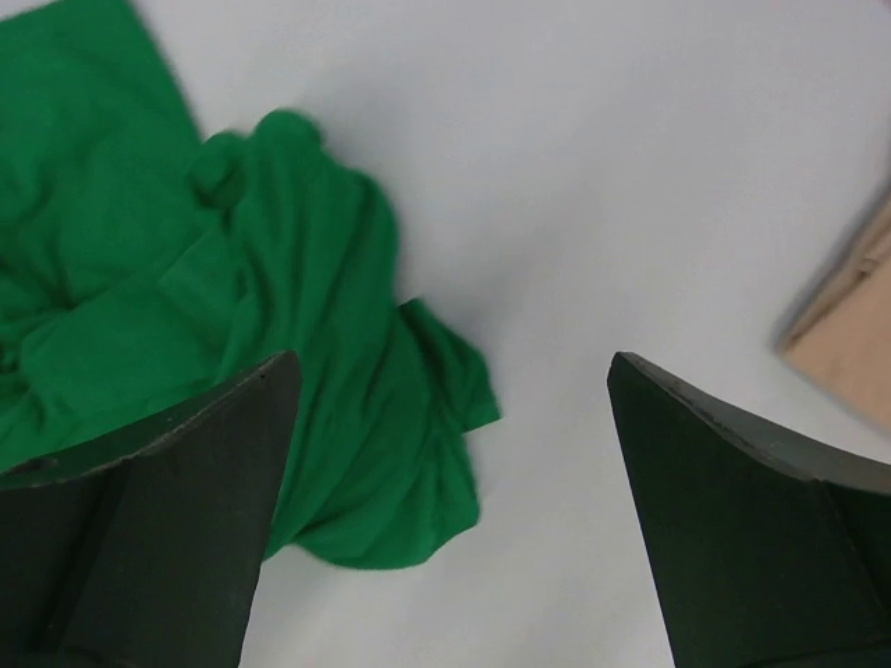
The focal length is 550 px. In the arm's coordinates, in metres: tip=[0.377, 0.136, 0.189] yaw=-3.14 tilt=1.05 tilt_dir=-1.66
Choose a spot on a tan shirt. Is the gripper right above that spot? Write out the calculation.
Tan shirt: pixel (849, 313)
Going straight down, the gripper lands at: (409, 411)
Offset right in the image ≈ 0.268 m
Offset up in the image ≈ 0.059 m
Image right, in the arm's axes = (cos(yaw), sin(yaw)) = (cos(-3.14), sin(-3.14)) = (-1.000, -0.002)
Image up, in the arm's axes = (-sin(yaw), cos(yaw)) = (0.002, -1.000)
Move = offset right × image right + offset up × image up = 0.268 × (-1.000, -0.002) + 0.059 × (0.002, -1.000) = (-0.268, -0.060) m
New position = tip + move = (0.377, 0.136) + (-0.268, -0.060) = (0.109, 0.076) m
Length of the move = √((-0.268)² + (-0.060)²) = 0.275 m
Lined up (within 0.02 m)? 0.275 ≥ 0.02, so no
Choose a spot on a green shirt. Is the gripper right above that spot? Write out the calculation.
Green shirt: pixel (210, 279)
Going straight down, the gripper lands at: (409, 411)
Offset right in the image ≈ -0.107 m
Offset up in the image ≈ 0.070 m
Image right, in the arm's axes = (cos(yaw), sin(yaw)) = (cos(-3.14), sin(-3.14)) = (-1.000, -0.002)
Image up, in the arm's axes = (-sin(yaw), cos(yaw)) = (0.002, -1.000)
Move = offset right × image right + offset up × image up = -0.107 × (-1.000, -0.002) + 0.070 × (0.002, -1.000) = (0.107, -0.070) m
New position = tip + move = (0.377, 0.136) + (0.107, -0.070) = (0.484, 0.066) m
Length of the move = √(0.107² + (-0.070)²) = 0.128 m
Lined up (within 0.02 m)? 0.128 ≥ 0.02, so no
